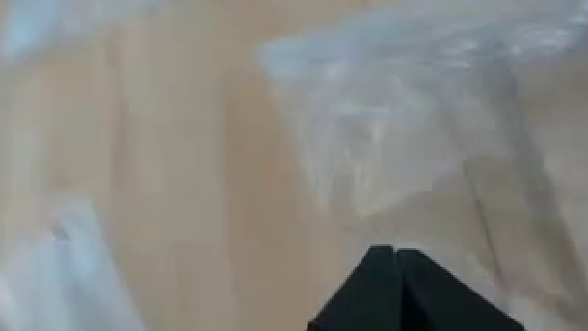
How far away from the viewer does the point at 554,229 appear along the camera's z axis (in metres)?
0.139

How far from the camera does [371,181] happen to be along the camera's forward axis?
0.166 m

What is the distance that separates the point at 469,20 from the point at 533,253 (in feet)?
0.231

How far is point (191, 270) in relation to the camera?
180 millimetres

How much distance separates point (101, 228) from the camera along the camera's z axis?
20.2 cm

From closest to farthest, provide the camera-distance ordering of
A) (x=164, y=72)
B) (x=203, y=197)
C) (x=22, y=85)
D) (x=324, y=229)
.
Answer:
1. (x=324, y=229)
2. (x=203, y=197)
3. (x=164, y=72)
4. (x=22, y=85)

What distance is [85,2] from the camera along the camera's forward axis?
0.258 metres

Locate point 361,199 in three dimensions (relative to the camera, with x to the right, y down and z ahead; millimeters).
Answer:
(18, 9, 165)

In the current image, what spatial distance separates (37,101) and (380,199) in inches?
5.88

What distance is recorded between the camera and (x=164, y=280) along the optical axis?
183mm

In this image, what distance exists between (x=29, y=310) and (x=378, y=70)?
0.129 m

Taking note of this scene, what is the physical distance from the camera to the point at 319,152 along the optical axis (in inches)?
6.99

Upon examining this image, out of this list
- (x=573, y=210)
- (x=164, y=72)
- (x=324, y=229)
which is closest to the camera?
(x=573, y=210)

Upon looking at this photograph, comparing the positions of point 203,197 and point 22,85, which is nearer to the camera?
point 203,197

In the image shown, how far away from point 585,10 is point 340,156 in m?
0.076

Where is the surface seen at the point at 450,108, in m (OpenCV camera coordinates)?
(0.042, -0.015, 0.164)

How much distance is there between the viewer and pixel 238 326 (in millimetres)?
166

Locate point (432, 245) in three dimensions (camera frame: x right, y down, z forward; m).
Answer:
(0.034, 0.020, 0.151)

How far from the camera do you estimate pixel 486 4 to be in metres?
0.173

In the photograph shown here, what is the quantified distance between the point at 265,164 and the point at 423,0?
0.067 m

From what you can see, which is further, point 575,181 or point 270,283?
point 270,283
